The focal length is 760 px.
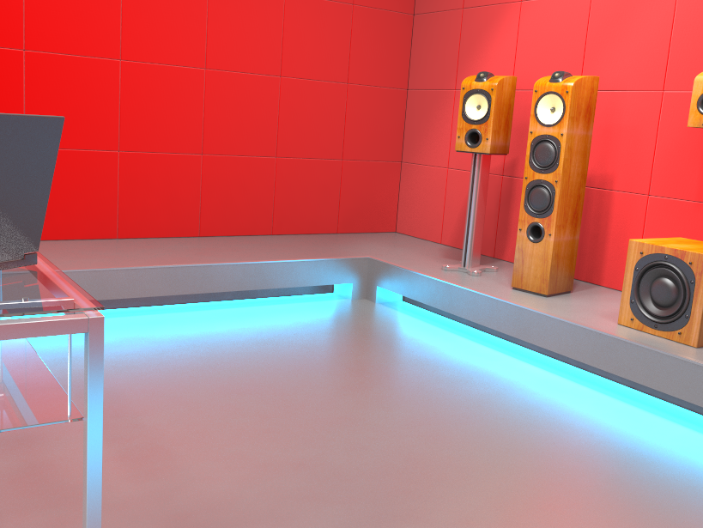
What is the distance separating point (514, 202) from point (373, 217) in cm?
116

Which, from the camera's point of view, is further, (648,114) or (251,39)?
(251,39)

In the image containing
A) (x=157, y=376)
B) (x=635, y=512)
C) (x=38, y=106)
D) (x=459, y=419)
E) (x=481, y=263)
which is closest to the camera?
(x=635, y=512)

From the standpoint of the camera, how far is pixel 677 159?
3611 millimetres

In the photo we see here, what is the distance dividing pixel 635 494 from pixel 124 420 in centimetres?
159

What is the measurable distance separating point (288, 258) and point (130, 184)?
3.41 feet

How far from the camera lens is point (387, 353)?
340cm

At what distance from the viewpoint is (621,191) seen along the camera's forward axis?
3883 mm

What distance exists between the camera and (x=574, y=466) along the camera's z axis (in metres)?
2.38

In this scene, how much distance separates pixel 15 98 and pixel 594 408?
125 inches

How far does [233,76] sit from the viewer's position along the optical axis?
456 cm

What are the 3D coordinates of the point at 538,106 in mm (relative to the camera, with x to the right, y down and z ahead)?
(876, -740, 3577)

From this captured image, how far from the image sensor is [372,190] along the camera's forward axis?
5282 mm

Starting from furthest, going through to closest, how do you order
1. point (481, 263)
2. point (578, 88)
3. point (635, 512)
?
1. point (481, 263)
2. point (578, 88)
3. point (635, 512)

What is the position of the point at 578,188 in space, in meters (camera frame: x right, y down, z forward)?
(1.08, -0.36, 3.64)

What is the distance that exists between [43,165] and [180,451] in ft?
3.88

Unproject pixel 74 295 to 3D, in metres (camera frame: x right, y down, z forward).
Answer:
(-0.45, 0.05, 1.24)

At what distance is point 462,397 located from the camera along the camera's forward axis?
2908 mm

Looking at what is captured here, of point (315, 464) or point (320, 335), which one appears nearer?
point (315, 464)

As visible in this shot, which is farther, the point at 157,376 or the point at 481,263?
the point at 481,263

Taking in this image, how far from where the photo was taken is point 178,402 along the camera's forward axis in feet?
8.70

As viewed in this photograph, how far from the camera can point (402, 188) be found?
17.7 ft

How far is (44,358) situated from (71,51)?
1.85 meters
